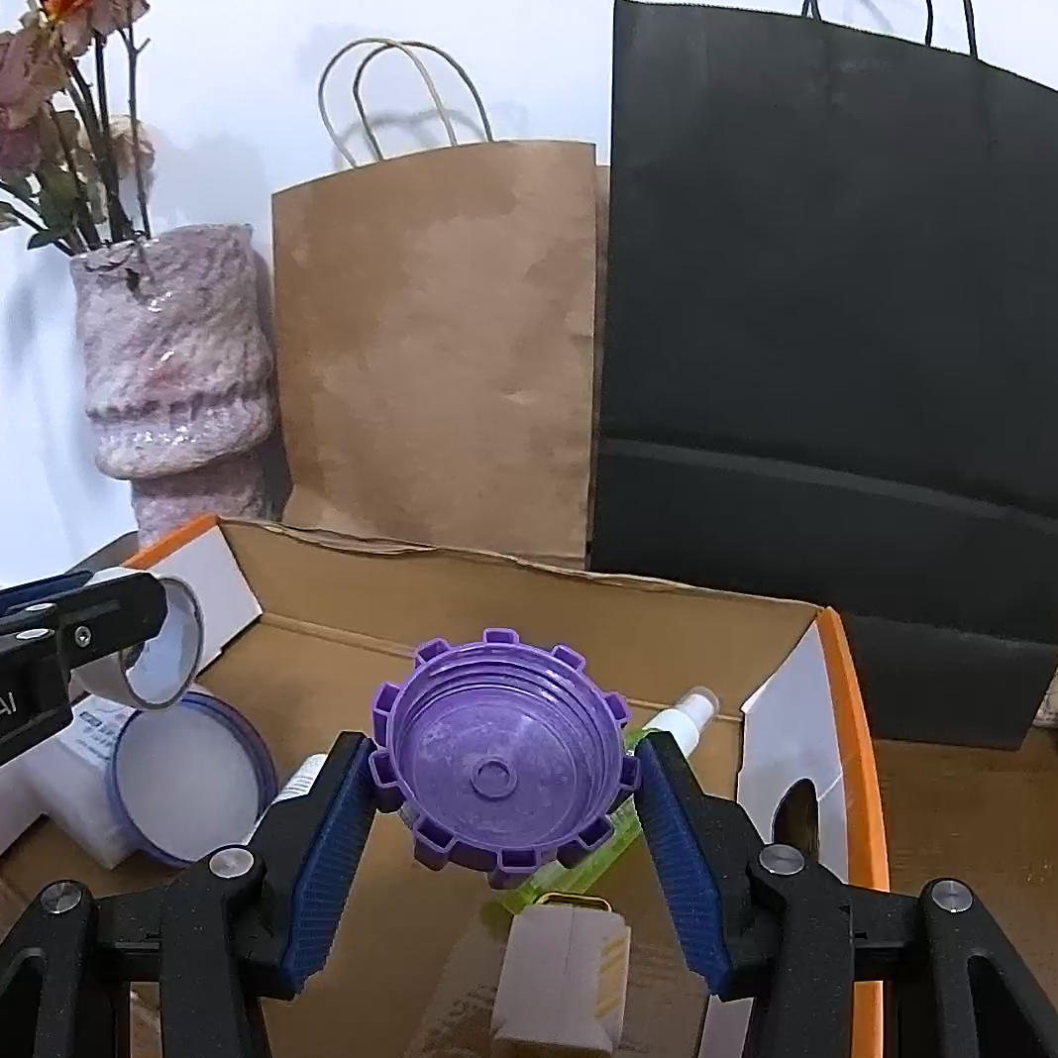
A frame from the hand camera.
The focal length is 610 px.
Claim one: the blue-rimmed round lid sits left of the purple notched cap seen at 501,756. Claim two: the blue-rimmed round lid sits right of the purple notched cap seen at 501,756. Which claim is true, the second claim or the first claim?
the first claim
Tracing a straight line with your finger from the blue-rimmed round lid toward the purple notched cap seen at 501,756, do you move right or left?
right
Considering only the blue-rimmed round lid and the purple notched cap seen at 501,756, is the blue-rimmed round lid in the foreground or the background?
the background
